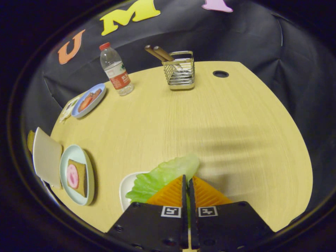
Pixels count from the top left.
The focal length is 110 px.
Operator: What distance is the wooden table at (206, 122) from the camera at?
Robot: About 225 mm from the camera.
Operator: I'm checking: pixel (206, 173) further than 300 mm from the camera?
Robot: No
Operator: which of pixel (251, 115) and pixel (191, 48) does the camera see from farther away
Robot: It's pixel (191, 48).
